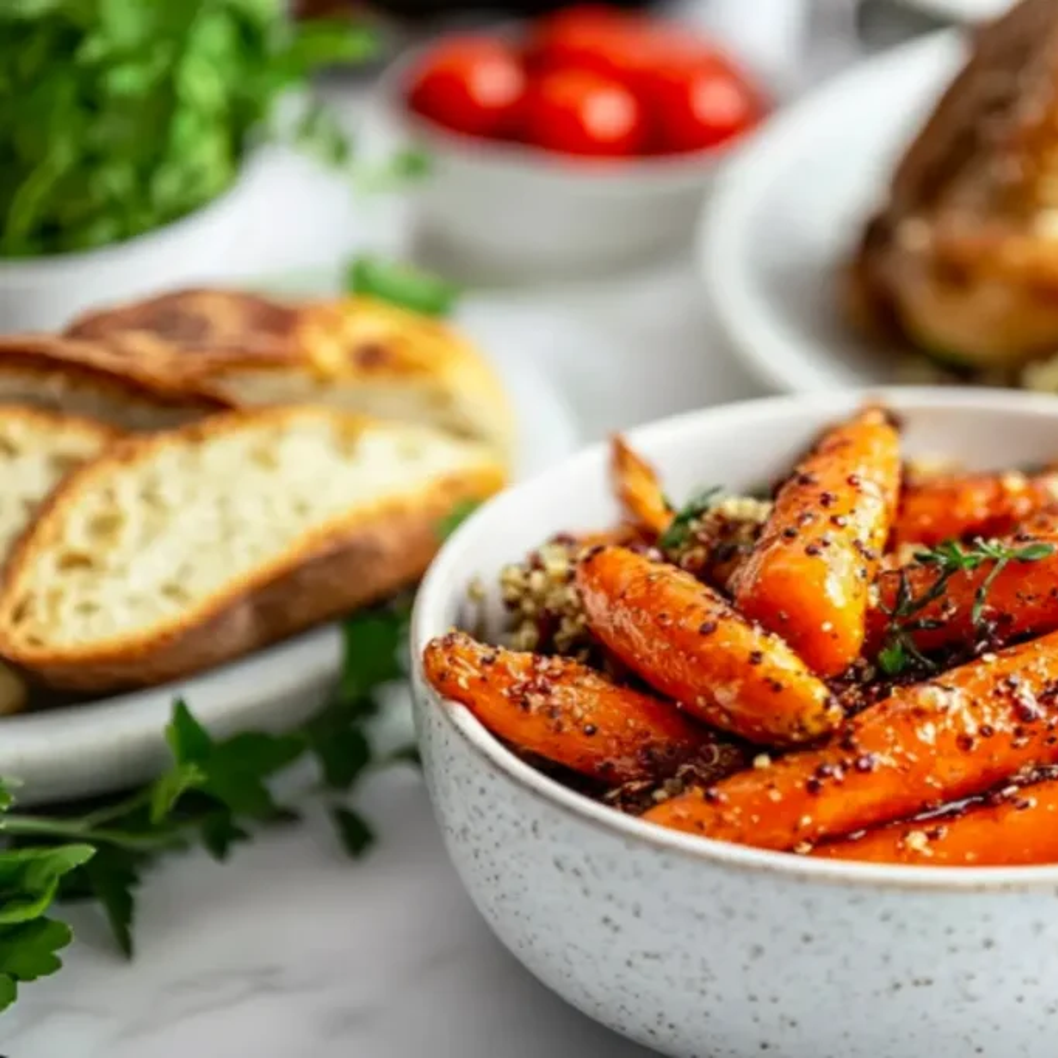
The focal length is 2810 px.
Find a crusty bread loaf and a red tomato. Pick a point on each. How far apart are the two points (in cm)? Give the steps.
Crusty bread loaf: at (309, 357), depth ≈ 59.3 cm
Red tomato: at (581, 115), depth ≈ 77.9 cm
Difference in the image plane ≈ 9.0 cm
Depth difference = 77.9 - 59.3 = 18.6 cm
Total distance = sqrt(difference in the image plane^2 + depth difference^2) = sqrt(9.0^2 + 18.6^2) = 20.7 cm
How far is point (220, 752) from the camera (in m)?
0.502
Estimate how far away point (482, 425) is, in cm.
60.8
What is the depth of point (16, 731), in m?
0.504
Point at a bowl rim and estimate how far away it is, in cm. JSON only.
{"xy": [948, 879], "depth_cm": 41.4}
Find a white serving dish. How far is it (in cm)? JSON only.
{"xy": [544, 202], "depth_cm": 75.1}
